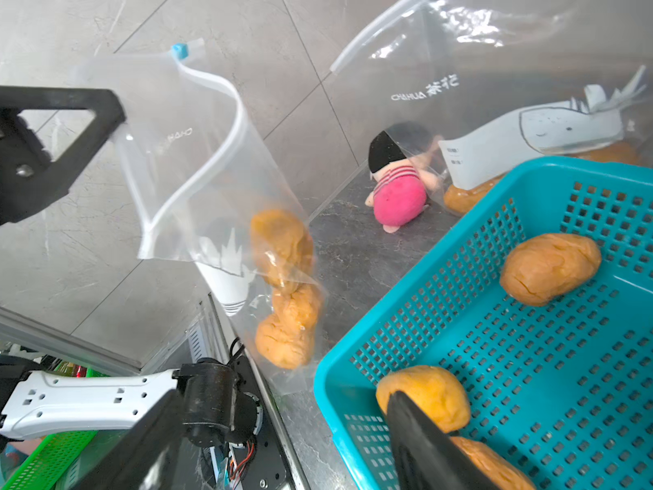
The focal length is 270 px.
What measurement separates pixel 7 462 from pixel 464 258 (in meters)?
0.91

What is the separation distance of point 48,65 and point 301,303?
48.0 cm

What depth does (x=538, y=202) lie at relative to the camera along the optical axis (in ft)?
1.11

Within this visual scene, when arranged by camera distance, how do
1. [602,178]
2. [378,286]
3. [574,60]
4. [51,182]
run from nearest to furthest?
1. [51,182]
2. [574,60]
3. [602,178]
4. [378,286]

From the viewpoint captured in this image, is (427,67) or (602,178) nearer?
(427,67)

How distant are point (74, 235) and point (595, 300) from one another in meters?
0.75

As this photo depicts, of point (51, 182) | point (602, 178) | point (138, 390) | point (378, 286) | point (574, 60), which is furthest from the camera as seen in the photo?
point (378, 286)

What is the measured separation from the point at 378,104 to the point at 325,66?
1.036 ft

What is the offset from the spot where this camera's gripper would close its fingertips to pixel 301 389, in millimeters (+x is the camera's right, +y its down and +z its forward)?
(-27, 152, 317)

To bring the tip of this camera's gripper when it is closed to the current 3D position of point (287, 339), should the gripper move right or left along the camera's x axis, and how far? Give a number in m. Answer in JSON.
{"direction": "left", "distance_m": 0.031}

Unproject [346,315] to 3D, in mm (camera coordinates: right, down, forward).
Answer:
(28, 106, 453)

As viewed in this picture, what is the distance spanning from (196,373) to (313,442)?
0.18m

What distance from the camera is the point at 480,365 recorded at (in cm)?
33.9

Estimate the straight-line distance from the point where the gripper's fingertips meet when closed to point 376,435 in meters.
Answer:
0.26

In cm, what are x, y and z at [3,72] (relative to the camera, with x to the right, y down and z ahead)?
(-44.7, -22.4, 32.0)

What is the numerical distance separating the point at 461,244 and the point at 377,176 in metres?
0.23

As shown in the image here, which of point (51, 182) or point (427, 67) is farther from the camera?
point (427, 67)

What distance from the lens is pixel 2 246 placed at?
39.1 centimetres

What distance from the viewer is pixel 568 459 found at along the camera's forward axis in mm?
276

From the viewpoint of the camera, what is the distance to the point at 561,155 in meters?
0.31

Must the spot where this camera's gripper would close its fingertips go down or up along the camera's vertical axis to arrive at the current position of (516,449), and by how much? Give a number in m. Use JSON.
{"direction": "down", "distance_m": 0.132}

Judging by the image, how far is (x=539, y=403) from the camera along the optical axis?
30.0 cm

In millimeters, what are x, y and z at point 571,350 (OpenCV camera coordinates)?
(243, 99, 313)

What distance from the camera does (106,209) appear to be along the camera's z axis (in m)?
0.46

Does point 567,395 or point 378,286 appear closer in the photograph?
point 567,395

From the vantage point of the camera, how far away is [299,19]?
50.1 centimetres

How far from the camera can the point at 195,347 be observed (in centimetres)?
56.7
